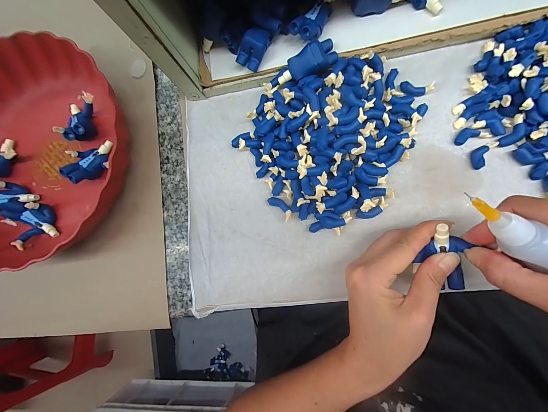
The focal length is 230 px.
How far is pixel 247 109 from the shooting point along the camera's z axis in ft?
0.838

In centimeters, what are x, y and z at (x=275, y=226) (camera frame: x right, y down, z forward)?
(0.2, 2.0, 24.0)

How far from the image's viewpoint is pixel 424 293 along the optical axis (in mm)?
163

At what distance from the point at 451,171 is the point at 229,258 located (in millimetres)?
230

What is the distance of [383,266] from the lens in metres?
0.167

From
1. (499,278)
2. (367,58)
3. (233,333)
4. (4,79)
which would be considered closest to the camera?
(499,278)

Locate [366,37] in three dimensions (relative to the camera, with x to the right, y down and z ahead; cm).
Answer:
(8.8, -16.1, 22.4)

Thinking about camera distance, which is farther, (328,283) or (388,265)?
(328,283)

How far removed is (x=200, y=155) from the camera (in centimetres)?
25.5

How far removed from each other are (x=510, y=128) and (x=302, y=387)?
298 millimetres

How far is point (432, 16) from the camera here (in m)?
0.217

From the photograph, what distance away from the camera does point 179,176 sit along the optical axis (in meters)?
0.260

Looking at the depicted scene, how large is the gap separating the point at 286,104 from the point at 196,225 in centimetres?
15.2

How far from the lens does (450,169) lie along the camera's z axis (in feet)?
0.716

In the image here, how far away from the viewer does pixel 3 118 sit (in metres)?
0.288

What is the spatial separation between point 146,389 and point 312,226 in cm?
95.0

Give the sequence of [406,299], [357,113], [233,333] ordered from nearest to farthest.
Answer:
[406,299]
[357,113]
[233,333]

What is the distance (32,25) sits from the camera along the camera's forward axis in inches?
13.88

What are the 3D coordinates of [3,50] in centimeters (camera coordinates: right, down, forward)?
(-29.2, -16.7, 25.3)

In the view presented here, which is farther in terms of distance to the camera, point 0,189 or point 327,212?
point 0,189

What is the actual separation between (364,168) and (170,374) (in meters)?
1.103

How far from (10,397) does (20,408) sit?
100.0cm

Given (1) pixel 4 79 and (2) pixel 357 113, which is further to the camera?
(1) pixel 4 79
